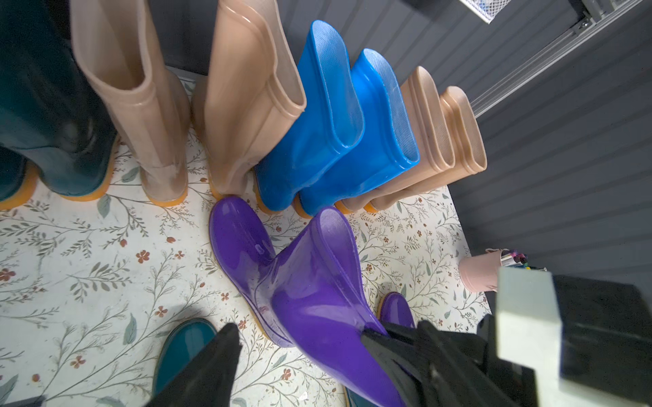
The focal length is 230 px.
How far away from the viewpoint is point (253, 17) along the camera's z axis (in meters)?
0.231

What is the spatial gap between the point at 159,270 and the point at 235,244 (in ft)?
0.359

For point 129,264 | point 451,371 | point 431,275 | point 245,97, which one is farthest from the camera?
point 431,275

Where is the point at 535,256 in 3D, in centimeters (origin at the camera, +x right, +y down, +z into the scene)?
(57.4, 13.9, 62.5)

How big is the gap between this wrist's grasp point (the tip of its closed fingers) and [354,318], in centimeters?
8.9

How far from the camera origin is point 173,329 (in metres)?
0.319

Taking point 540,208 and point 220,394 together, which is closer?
point 220,394

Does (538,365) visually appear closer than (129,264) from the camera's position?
Yes

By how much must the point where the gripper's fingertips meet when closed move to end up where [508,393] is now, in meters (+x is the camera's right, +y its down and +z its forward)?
(0.104, 0.051, 0.034)

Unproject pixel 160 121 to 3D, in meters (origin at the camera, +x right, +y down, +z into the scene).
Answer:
(-0.139, -0.064, 0.191)

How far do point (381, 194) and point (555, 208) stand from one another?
20.51 inches

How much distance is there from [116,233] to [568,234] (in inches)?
36.86

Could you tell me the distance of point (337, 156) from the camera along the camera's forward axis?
0.784ft

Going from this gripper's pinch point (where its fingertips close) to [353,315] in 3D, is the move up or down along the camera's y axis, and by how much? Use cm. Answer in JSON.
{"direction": "down", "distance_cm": 3.0}

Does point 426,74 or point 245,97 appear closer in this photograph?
point 245,97

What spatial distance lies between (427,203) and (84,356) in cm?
75.3

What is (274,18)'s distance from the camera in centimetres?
23.5

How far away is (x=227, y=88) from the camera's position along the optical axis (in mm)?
283

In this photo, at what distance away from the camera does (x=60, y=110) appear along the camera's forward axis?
222 millimetres

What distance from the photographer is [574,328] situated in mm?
82

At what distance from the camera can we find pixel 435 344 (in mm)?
79

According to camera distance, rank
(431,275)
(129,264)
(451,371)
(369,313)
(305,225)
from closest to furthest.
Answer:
1. (451,371)
2. (369,313)
3. (129,264)
4. (305,225)
5. (431,275)

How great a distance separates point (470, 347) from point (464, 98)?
0.392 metres

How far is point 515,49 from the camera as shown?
1.915 ft

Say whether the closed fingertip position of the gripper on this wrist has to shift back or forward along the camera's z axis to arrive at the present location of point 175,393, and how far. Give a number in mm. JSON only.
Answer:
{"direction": "back", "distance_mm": 34}

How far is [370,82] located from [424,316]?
49.7cm

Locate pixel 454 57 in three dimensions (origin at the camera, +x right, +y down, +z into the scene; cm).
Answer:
(32.6, -34.5, 57.7)
